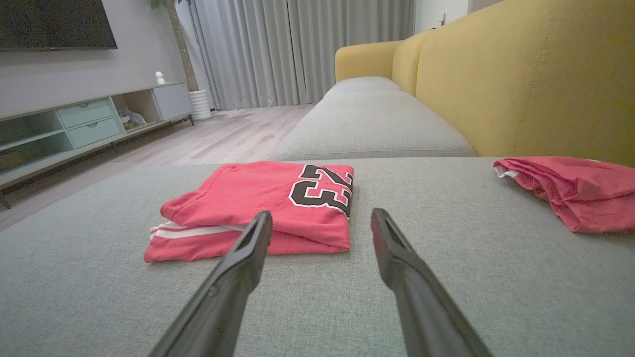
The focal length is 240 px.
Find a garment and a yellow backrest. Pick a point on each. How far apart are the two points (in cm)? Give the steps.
Garment: at (300, 191), depth ≈ 27.6 cm
Yellow backrest: at (526, 73), depth ≈ 47.6 cm
Gap in the image plane ≈ 50.2 cm
Depth gap = 47.6 - 27.6 = 20.0 cm
Straight-line distance = √(gap in the image plane² + depth gap²) = √(50.2² + 20.0²) = 54.0 cm
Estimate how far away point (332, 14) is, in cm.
309.4
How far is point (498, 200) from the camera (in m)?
0.289
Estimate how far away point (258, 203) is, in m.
0.264
